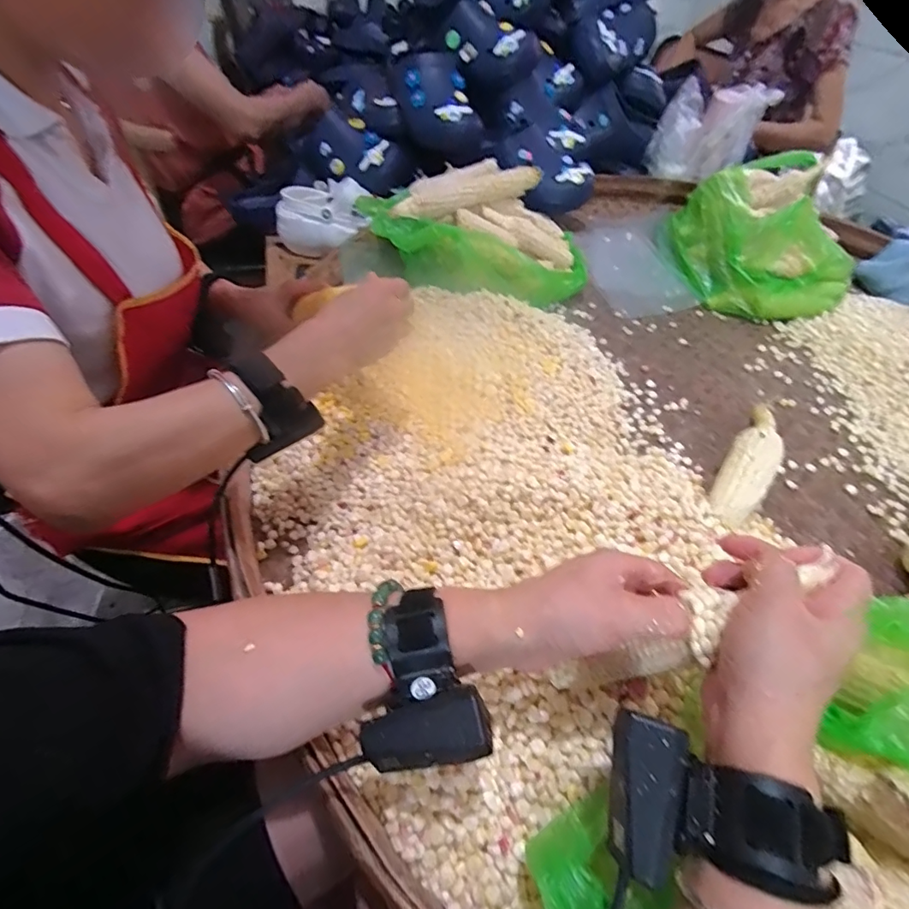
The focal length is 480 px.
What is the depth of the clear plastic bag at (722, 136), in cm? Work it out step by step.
Edge pixels: (648, 171), (783, 93)
True span ≈ 32.2 cm
Span in pixels = √((783 - 648)² + (171 - 93)²) = 156 px
Distance = focal length × true span / span in pixels = 480 × 32.2 / 156 = 99.1 cm
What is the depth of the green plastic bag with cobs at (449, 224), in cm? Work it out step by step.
Edge pixels: (341, 249), (586, 284)
True span ≈ 39.7 cm
Span in pixels = √((586 - 341)² + (284 - 249)²) = 247 px
Distance = focal length × true span / span in pixels = 480 × 39.7 / 247 = 77.1 cm
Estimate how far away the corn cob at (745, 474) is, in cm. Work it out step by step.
Edge pixels: (775, 419), (722, 524)
True span ≈ 12.7 cm
Span in pixels = √((775 - 722)² + (524 - 419)²) = 118 px
Distance = focal length × true span / span in pixels = 480 × 12.7 / 118 = 51.7 cm
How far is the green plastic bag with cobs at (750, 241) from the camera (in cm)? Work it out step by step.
Edge pixels: (662, 243), (814, 187)
True span ≈ 28.3 cm
Span in pixels = √((814 - 662)² + (243 - 187)²) = 162 px
Distance = focal length × true span / span in pixels = 480 × 28.3 / 162 = 83.9 cm
